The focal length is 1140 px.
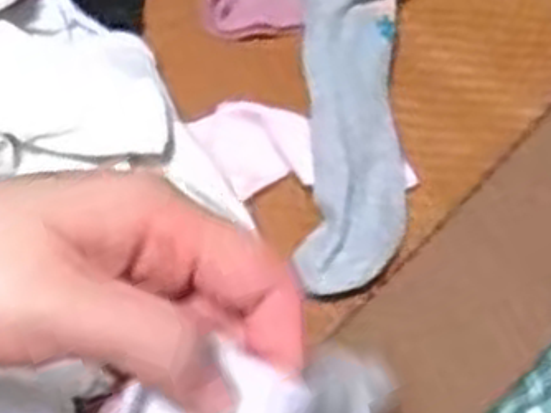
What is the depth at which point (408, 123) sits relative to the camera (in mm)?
606

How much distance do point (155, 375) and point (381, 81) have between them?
13.07 inches

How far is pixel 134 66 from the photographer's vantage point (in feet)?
1.92

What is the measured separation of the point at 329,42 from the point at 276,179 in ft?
0.25

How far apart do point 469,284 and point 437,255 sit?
0.02 metres

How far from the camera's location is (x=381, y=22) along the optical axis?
2.019 feet

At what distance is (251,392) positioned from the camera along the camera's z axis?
30.7cm

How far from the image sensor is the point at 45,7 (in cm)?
62.0

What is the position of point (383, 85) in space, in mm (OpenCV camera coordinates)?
(56, -63, 596)

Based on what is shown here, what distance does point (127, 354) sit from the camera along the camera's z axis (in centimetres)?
29.0

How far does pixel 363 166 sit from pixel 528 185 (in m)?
0.09

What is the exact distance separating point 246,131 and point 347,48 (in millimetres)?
68

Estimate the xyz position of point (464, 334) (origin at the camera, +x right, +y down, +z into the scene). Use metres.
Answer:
(0.090, 0.061, 0.553)

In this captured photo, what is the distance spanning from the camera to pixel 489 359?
0.55 meters

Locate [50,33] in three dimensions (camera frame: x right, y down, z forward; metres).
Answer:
(-0.124, -0.095, 0.615)

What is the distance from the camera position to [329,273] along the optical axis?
0.55 m

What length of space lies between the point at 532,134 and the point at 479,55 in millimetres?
57

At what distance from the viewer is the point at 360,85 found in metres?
0.59
